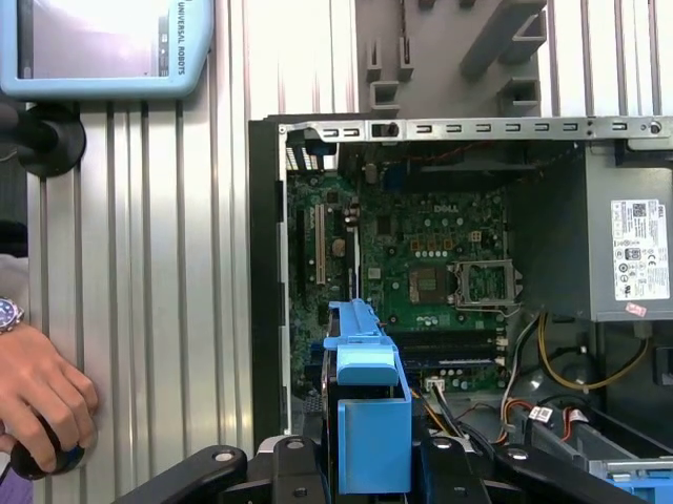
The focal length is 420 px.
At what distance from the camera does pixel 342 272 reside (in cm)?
45.5

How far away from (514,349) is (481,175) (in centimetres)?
21.7

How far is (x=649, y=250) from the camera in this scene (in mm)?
318

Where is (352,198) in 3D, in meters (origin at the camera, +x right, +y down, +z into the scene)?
(0.021, -0.063, 0.457)

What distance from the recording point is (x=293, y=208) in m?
0.459

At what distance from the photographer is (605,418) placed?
0.414 metres

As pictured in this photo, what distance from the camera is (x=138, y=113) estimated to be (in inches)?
18.92

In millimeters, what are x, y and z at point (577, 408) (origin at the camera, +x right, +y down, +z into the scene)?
(241, 151, 408)

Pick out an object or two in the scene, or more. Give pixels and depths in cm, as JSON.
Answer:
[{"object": "motherboard", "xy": [421, 261], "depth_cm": 45.7}]

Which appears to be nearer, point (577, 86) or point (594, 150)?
point (594, 150)

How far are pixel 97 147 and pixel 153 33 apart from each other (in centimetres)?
14.4

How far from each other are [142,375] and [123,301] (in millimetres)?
87

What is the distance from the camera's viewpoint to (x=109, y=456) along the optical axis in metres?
0.470

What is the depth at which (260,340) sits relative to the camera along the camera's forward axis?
0.300 meters

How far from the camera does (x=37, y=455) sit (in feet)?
1.308

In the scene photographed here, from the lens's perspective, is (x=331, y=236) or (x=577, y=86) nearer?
(x=331, y=236)

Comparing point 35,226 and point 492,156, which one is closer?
point 492,156

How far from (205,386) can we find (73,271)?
0.203 metres
